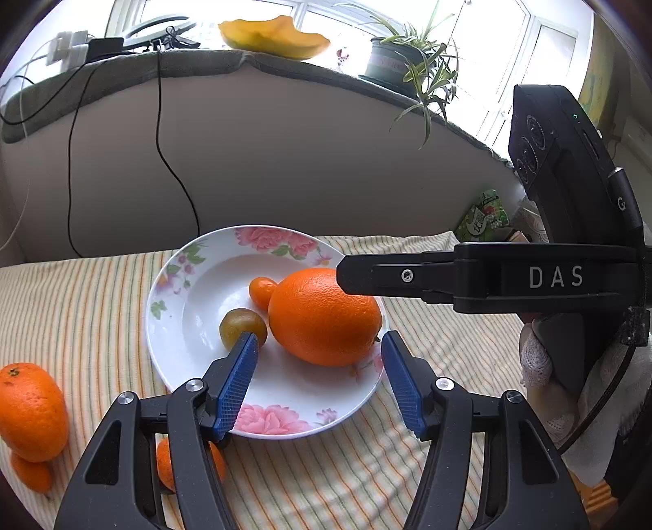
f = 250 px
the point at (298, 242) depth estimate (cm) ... 23
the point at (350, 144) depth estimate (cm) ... 39
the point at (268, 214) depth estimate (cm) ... 44
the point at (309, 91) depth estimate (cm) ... 30
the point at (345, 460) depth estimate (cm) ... 13
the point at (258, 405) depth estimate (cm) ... 13
